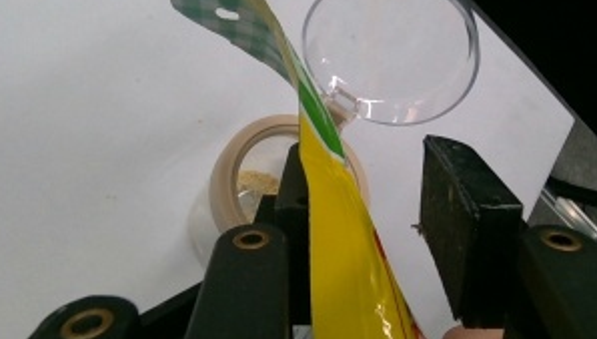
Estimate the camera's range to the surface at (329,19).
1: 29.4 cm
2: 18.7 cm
2: 18.7 cm
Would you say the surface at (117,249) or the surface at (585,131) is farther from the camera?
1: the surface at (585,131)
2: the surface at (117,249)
1: the surface at (585,131)
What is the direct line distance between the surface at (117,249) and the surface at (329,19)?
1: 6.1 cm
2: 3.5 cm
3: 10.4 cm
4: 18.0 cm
4: 18.0 cm
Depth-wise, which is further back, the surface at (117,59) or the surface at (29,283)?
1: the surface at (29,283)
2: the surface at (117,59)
2: the surface at (117,59)
